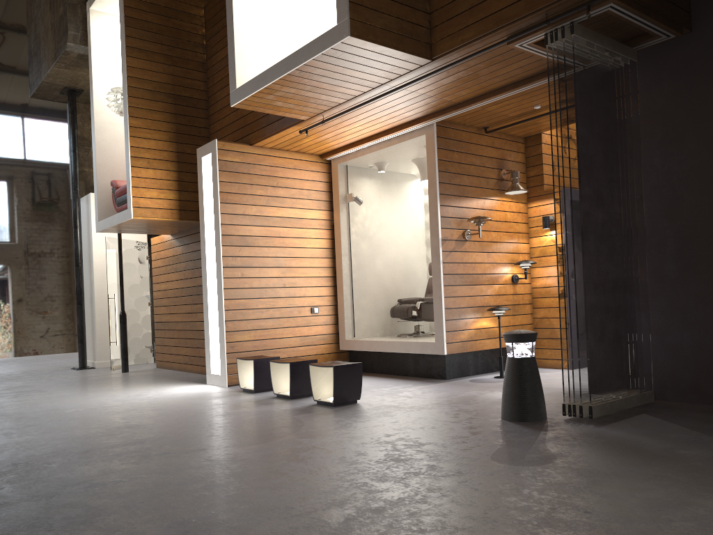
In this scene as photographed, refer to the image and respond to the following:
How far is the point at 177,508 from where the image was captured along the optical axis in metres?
3.02

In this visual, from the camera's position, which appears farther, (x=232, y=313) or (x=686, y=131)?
(x=232, y=313)

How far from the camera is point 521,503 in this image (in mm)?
2862

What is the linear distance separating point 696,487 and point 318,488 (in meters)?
1.86

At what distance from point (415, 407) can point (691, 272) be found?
102 inches

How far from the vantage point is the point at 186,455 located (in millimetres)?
4121

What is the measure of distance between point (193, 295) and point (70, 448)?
513 cm

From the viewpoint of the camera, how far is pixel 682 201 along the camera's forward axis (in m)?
5.16

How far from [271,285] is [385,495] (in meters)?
5.30

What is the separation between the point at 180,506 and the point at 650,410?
374 centimetres

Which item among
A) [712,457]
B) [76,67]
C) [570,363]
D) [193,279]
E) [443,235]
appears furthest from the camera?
[76,67]

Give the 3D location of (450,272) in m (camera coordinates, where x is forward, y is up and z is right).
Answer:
(7.24, 0.31, 1.10)

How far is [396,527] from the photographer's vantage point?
8.61ft

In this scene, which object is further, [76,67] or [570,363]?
[76,67]

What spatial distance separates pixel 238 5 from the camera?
20.8 feet

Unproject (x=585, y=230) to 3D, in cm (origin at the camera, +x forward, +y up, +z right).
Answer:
(462, 51, 172)

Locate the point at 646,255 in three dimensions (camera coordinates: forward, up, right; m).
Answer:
(5.19, 0.36, 2.44)

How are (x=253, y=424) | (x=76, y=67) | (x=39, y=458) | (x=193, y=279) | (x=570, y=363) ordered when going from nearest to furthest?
(x=39, y=458) → (x=570, y=363) → (x=253, y=424) → (x=193, y=279) → (x=76, y=67)

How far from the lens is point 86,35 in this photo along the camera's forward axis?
952cm

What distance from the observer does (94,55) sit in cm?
934

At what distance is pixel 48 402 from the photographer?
701 cm

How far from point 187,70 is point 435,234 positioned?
14.4 ft

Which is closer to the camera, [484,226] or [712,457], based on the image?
[712,457]
